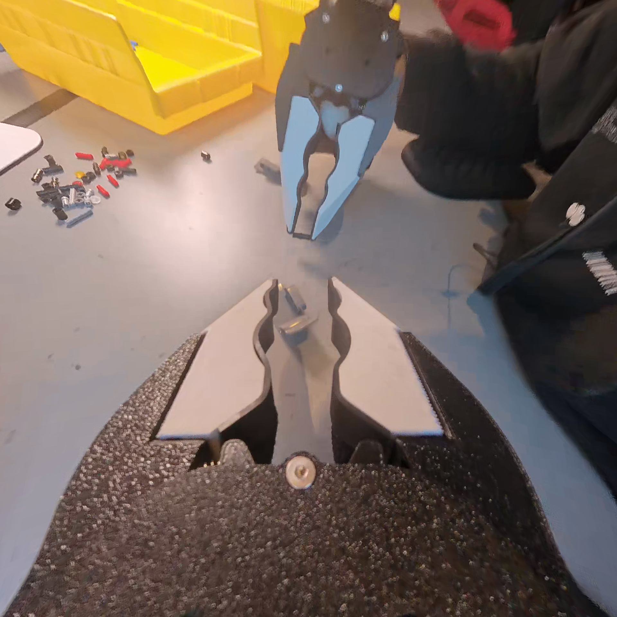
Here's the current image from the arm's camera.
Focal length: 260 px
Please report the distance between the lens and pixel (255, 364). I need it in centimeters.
Maybe 8.2cm.
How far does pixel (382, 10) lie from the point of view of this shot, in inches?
7.1in.
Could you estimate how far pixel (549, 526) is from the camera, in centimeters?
The depth is 14.9cm.
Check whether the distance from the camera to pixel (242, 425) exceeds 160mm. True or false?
False.
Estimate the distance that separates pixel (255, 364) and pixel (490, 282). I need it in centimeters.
approx 24.9cm
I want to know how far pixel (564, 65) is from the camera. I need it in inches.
Depth: 10.2in.
